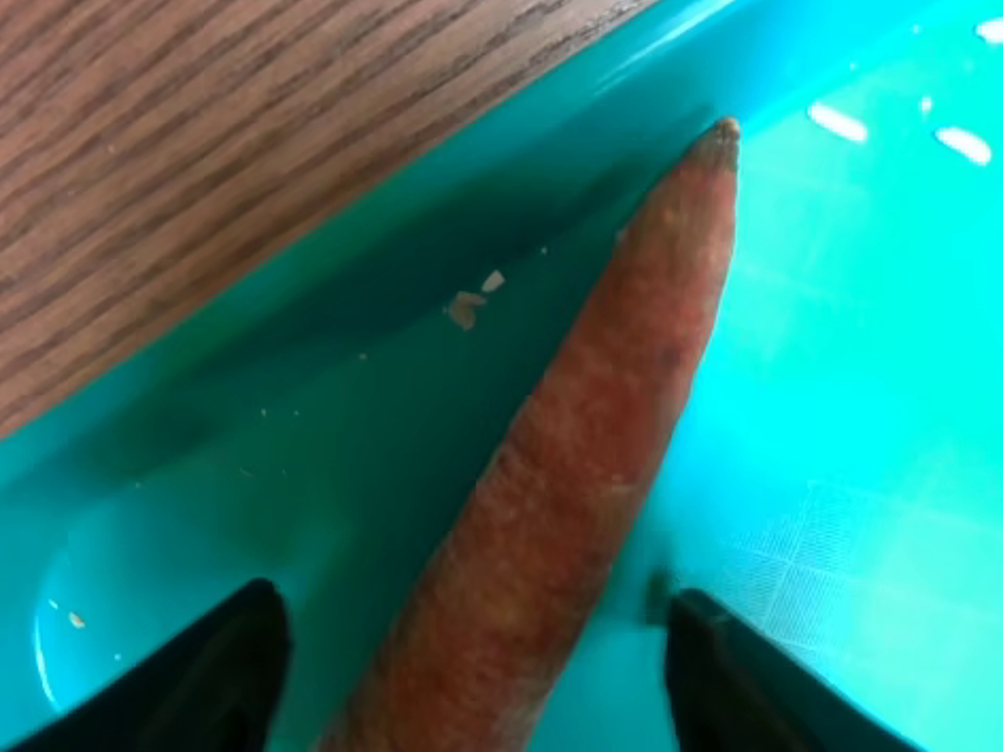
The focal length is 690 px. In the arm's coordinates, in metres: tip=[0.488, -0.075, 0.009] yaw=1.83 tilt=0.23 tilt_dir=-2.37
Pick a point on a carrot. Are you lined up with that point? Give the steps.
Carrot: at (472, 655)
Where the gripper would land: (471, 616)
Error right in the image ~ 0.001 m
Error up in the image ~ 0.002 m
Image right, in the arm's axes = (cos(yaw), sin(yaw)) = (cos(1.83), sin(1.83)) = (-0.256, 0.967)
Image up, in the arm's axes = (-sin(yaw), cos(yaw)) = (-0.967, -0.256)
Move = error right * image right + error up * image up = 0.001 * (-0.256, 0.967) + 0.002 * (-0.967, -0.256) = (-0.002, 0.000) m
Target = tip + move = (0.488, -0.075) + (-0.002, 0.000) = (0.486, -0.075) m
Distance to move = sqrt((-0.002)**2 + 0.000**2) = 0.002 m
Lined up (within 0.02 m)? 0.002 < 0.02, so yes
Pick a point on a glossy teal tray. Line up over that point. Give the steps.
Glossy teal tray: at (904, 498)
Where the gripper would land: (471, 616)
Error right in the image ~ 0.058 m
Error up in the image ~ 0.018 m
Image right, in the arm's axes = (cos(yaw), sin(yaw)) = (cos(1.83), sin(1.83)) = (-0.256, 0.967)
Image up, in the arm's axes = (-sin(yaw), cos(yaw)) = (-0.967, -0.256)
Move = error right * image right + error up * image up = 0.058 * (-0.256, 0.967) + 0.018 * (-0.967, -0.256) = (-0.032, 0.051) m
Target = tip + move = (0.488, -0.075) + (-0.032, 0.051) = (0.456, -0.024) m
Distance to move = sqrt((-0.032)**2 + 0.051**2) = 0.060 m
Lined up already (within 0.02 m)? 0.060 >= 0.02, so no
